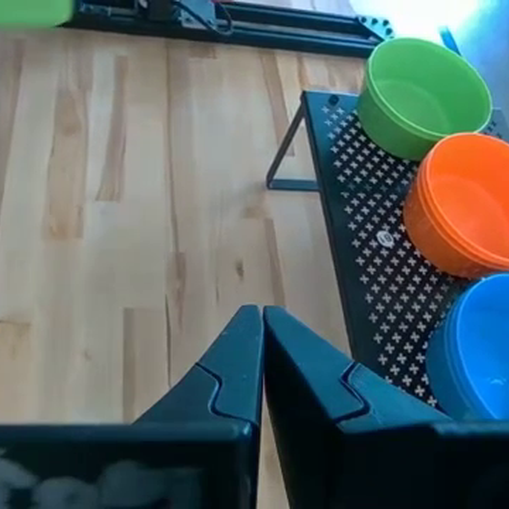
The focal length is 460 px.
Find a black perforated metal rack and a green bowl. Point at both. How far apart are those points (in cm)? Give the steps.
Black perforated metal rack: at (398, 296), depth ≈ 36.7 cm
Green bowl: at (423, 103), depth ≈ 45.2 cm
Gap across the image ≈ 19.1 cm
Depth gap = 45.2 − 36.7 = 8.5 cm
Straight-line distance = √(gap across the image² + depth gap²) = √(19.1² + 8.5²) = 20.9 cm
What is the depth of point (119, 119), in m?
0.582
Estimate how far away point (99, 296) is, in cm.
47.5
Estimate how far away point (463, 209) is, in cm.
39.8
